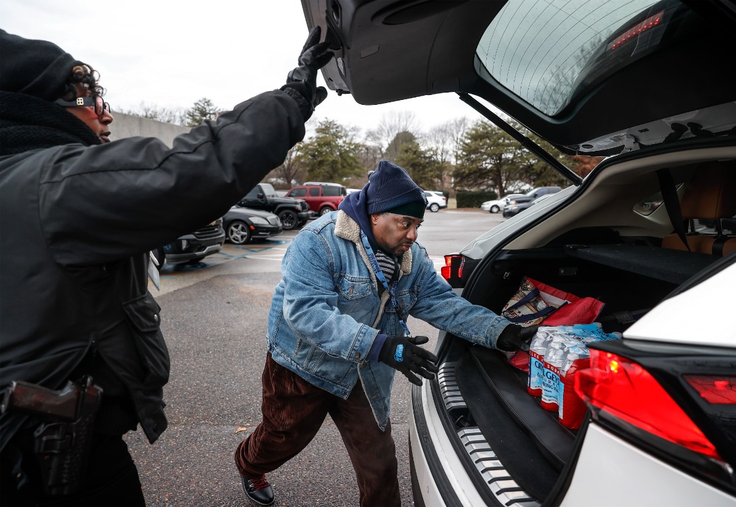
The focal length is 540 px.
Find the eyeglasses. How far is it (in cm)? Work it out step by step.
Location: (87, 103)
Edge pixels: (54, 100), (109, 106)
Size in the image = sqrt((109 - 54)^2 + (106 - 100)^2) = 55 px
Physical size ≈ 13.0 cm
Depth = focal length * physical size / size in the image = 540 * 13.0 / 55 = 127.6 cm
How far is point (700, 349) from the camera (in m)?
0.948
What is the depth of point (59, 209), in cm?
105.8
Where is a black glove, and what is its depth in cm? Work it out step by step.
Location: (308, 74)
Edge pixels: (304, 120), (318, 26)
Size in the image = sqrt((318 - 304)^2 + (120 - 26)^2) = 95 px
Physical size ≈ 23.5 cm
Depth = focal length * physical size / size in the image = 540 * 23.5 / 95 = 133.6 cm
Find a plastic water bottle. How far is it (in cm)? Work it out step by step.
Location: (567, 388)
Edge pixels: (568, 427), (575, 346)
Size in the image = sqrt((575 - 568)^2 + (427 - 346)^2) = 81 px
Physical size ≈ 22.7 cm
Depth = focal length * physical size / size in the image = 540 * 22.7 / 81 = 151.3 cm
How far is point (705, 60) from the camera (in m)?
1.471
